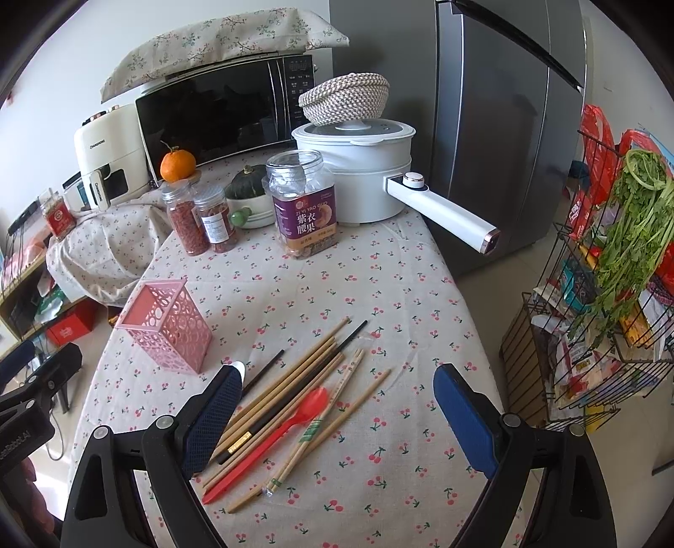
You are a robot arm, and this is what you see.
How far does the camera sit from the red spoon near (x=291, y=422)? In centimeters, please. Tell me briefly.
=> The red spoon near (x=291, y=422) is at a depth of 24.1 centimeters.
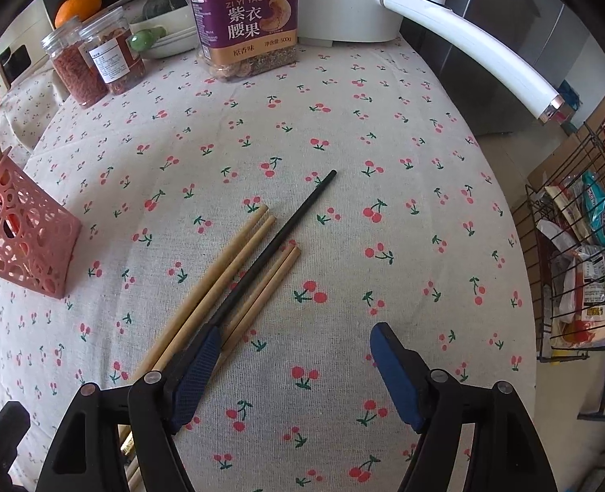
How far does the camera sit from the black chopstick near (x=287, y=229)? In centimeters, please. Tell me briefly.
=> The black chopstick near (x=287, y=229) is at a depth of 14.2 centimeters.
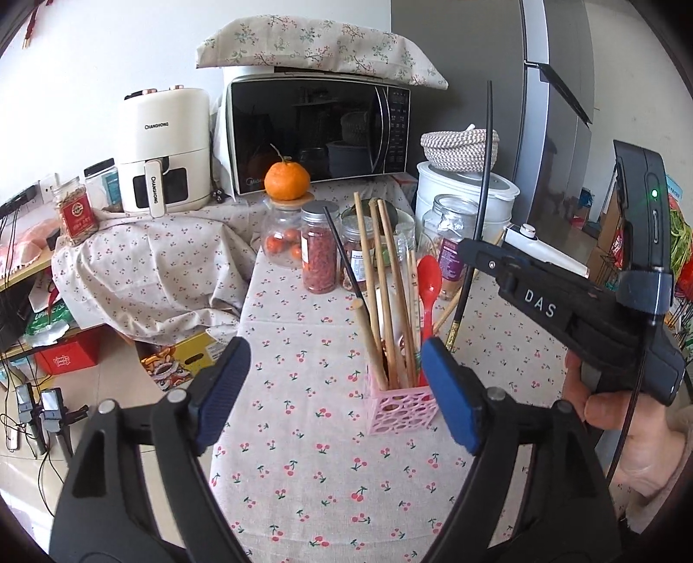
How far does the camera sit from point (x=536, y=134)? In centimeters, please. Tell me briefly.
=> Point (x=536, y=134) is at a depth of 44.3 centimeters.
